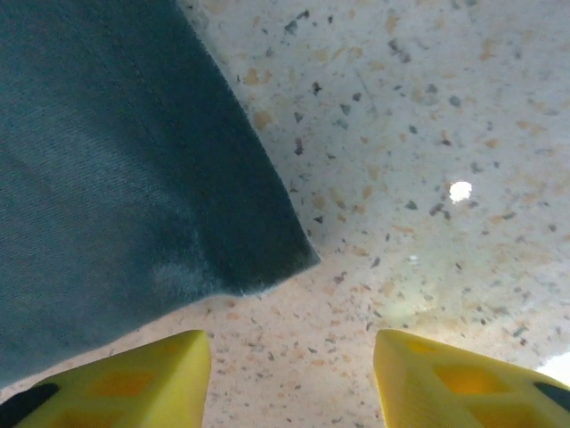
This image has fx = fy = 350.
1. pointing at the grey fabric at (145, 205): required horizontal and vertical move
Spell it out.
left: four centimetres, up: four centimetres
